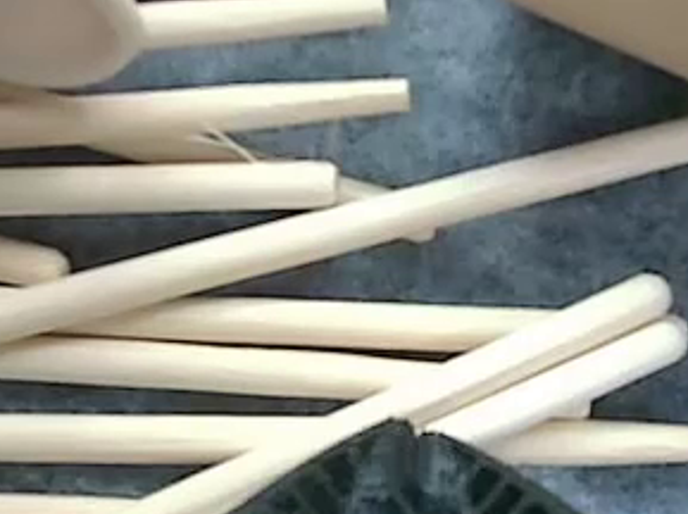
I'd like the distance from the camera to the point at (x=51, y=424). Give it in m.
It's roughly 0.136 meters from the lens.
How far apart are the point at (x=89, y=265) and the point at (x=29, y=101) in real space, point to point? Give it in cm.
My estimate is 2.1 centimeters.
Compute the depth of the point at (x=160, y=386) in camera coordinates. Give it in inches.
5.4 inches.
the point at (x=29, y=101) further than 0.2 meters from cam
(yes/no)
No.
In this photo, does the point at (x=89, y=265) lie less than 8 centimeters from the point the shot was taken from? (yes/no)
No.
